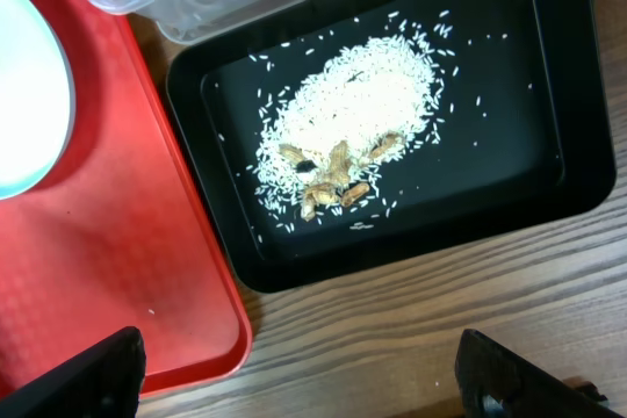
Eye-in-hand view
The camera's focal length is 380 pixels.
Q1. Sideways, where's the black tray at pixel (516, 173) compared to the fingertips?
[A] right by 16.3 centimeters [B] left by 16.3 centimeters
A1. A

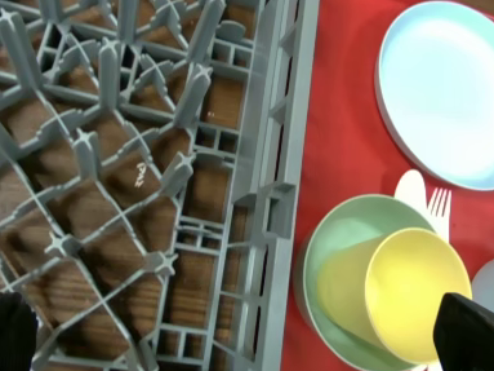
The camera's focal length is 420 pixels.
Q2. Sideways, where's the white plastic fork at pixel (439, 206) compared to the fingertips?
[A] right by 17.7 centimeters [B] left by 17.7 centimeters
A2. A

